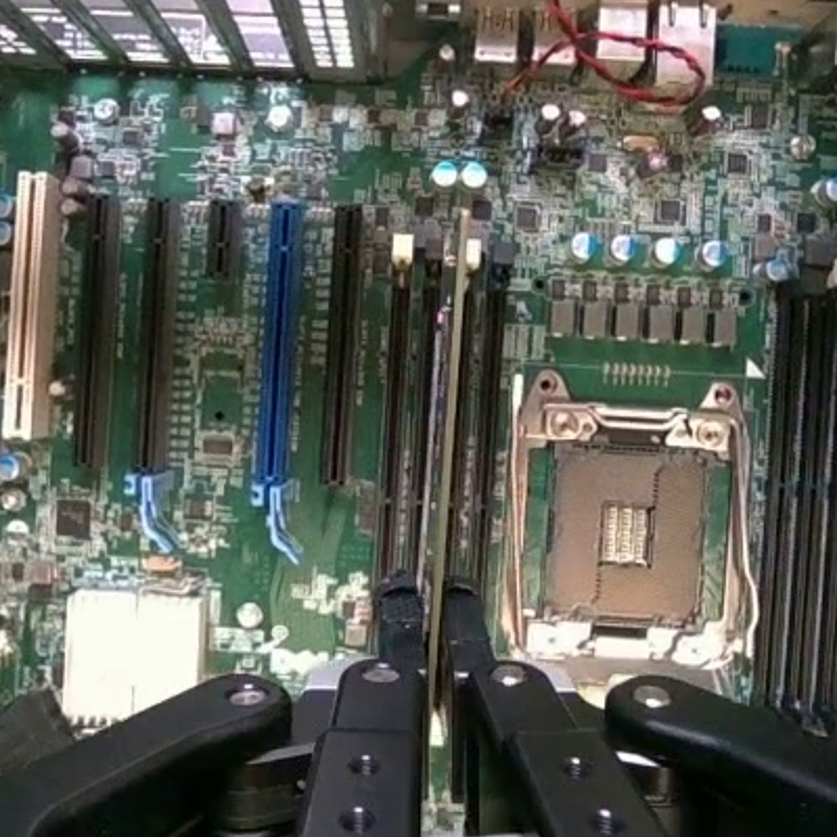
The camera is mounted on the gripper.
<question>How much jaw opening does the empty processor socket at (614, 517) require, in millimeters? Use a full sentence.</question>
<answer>Width-wise, the empty processor socket at (614, 517) comes in at 48 millimeters.</answer>
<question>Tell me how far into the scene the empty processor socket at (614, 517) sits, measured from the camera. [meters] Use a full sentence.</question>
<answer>Looking through the camera, the empty processor socket at (614, 517) is about 0.265 meters away.</answer>
